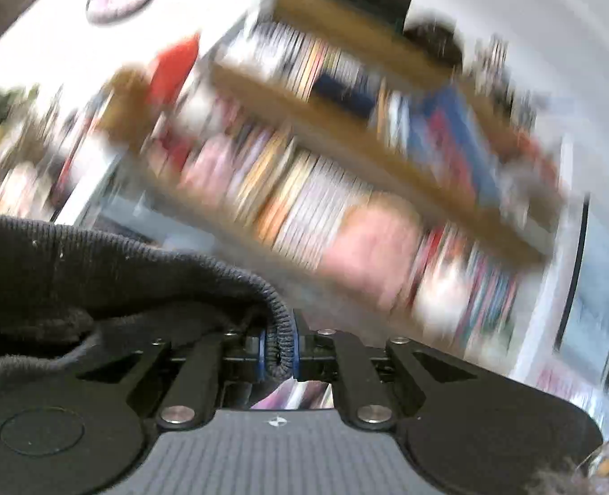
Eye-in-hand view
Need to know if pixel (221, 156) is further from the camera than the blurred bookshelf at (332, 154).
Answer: No
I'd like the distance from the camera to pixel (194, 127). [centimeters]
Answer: 55.8 centimeters
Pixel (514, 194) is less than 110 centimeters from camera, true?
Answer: Yes
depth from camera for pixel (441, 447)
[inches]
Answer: 1.8 inches
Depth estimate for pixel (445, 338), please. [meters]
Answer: 0.548 meters
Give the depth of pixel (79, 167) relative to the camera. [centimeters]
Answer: 64.9 centimeters
